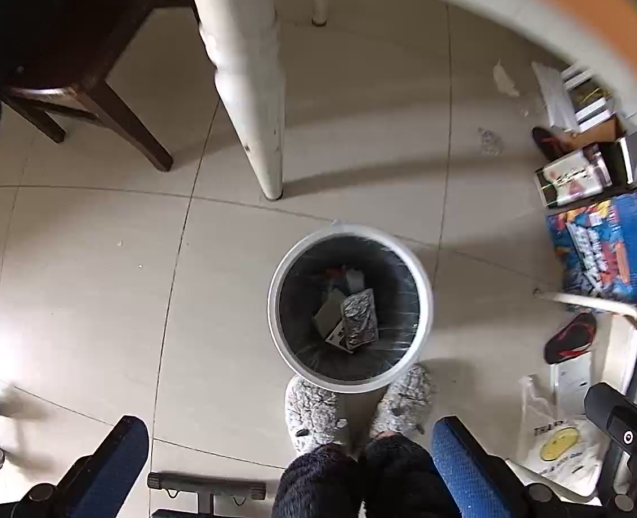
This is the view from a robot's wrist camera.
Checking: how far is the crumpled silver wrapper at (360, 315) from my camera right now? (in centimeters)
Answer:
60.4 centimeters
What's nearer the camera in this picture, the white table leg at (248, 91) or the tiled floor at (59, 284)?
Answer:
The white table leg
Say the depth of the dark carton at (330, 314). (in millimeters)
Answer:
630 millimeters
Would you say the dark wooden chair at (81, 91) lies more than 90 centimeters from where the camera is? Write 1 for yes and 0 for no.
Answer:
0
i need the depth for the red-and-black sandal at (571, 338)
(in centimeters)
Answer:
78.0 centimeters
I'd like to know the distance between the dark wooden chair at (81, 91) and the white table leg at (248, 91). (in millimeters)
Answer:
268 millimeters
